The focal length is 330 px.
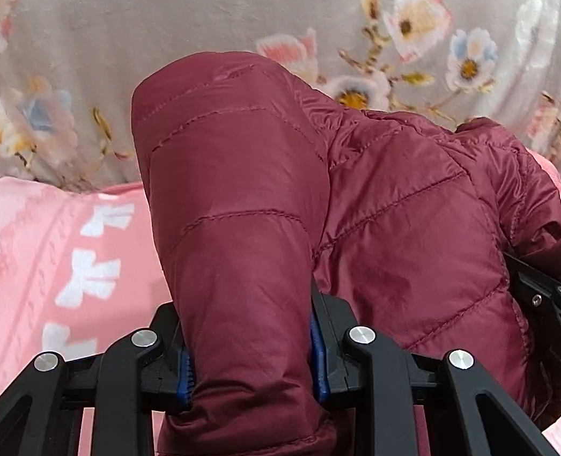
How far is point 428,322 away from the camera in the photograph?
0.363 feet

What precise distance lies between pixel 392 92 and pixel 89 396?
0.69m

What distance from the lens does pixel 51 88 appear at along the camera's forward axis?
437 mm

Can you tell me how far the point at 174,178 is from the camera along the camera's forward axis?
12.5cm

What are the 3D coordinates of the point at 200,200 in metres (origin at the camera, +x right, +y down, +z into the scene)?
(-0.028, -0.009, 0.115)

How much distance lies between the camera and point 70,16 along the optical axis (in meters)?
0.36

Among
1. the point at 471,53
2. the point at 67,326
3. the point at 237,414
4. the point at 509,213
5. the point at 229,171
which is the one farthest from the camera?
the point at 471,53

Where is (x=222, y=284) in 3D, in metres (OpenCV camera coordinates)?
(-0.016, 0.016, 0.094)

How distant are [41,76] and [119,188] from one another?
279 mm

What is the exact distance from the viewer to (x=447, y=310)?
0.11m

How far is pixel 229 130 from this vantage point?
5.41 inches

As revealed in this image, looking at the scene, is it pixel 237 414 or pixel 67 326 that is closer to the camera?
pixel 237 414

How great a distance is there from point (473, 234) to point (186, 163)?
0.13m

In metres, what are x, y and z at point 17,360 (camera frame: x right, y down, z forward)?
(-0.324, 0.181, 0.297)

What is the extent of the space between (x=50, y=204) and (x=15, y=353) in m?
0.32

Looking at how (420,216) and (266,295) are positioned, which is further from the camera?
(420,216)

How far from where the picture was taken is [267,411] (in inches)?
3.00

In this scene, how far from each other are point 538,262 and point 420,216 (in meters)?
0.08

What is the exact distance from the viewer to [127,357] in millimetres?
71

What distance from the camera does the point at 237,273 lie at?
0.10m

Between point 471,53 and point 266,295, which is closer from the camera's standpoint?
point 266,295

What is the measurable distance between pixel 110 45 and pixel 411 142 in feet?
1.58

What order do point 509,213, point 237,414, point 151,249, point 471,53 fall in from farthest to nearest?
point 471,53
point 151,249
point 509,213
point 237,414
